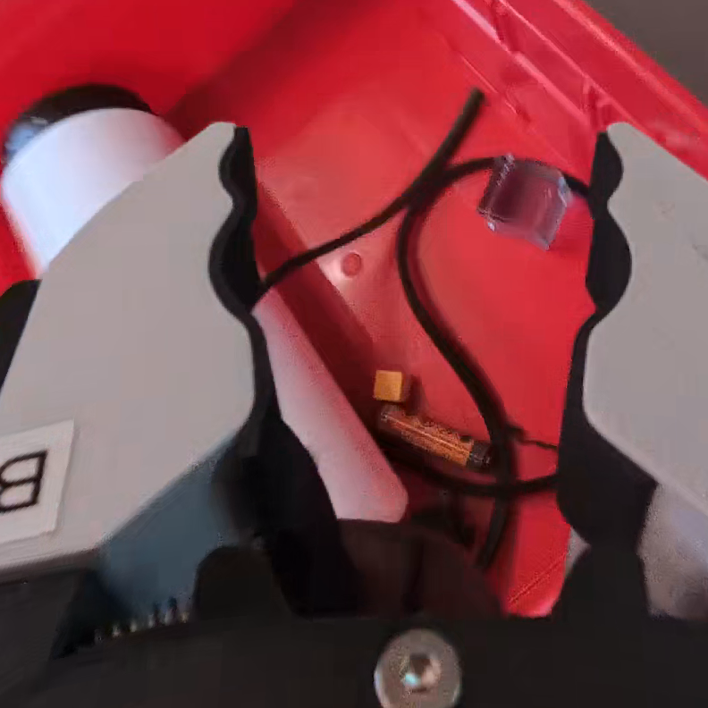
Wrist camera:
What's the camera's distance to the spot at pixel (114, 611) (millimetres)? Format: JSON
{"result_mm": 72}
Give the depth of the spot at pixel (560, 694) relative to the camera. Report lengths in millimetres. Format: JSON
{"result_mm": 54}
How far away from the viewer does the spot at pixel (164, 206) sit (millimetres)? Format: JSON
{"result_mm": 103}
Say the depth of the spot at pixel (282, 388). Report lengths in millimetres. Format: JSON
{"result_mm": 236}
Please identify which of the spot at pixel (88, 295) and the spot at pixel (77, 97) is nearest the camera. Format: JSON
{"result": "spot at pixel (88, 295)"}
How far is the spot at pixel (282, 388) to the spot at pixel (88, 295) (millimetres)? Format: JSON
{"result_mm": 146}
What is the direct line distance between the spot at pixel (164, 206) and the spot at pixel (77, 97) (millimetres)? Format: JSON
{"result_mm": 215}
